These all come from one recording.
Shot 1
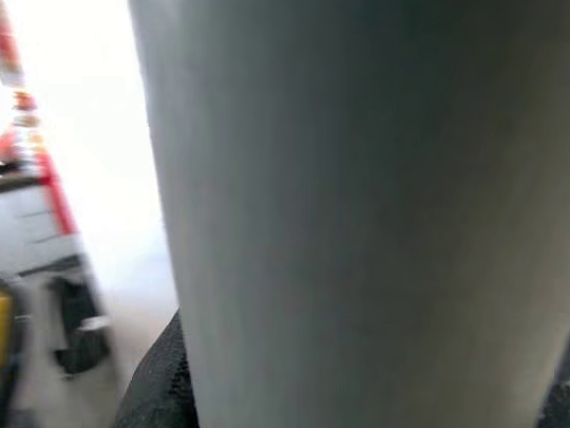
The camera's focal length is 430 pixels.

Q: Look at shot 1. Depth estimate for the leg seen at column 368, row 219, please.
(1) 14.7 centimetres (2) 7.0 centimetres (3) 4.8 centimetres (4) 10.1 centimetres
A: (3) 4.8 centimetres
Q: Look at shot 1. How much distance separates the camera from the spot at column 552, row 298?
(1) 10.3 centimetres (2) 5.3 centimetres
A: (2) 5.3 centimetres
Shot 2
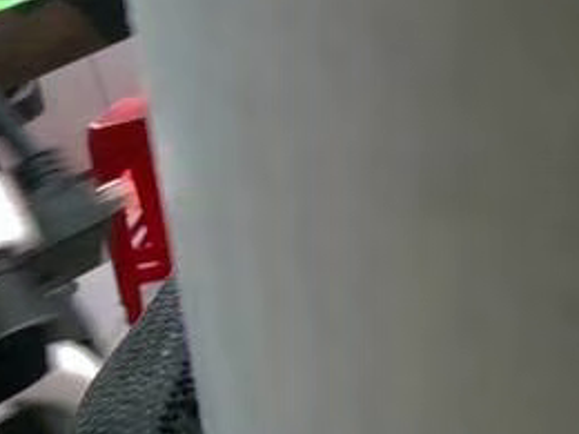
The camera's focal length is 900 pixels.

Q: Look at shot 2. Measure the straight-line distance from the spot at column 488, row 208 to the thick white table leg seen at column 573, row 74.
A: 0.9 centimetres
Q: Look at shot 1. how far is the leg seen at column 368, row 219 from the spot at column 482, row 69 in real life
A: 1.9 centimetres
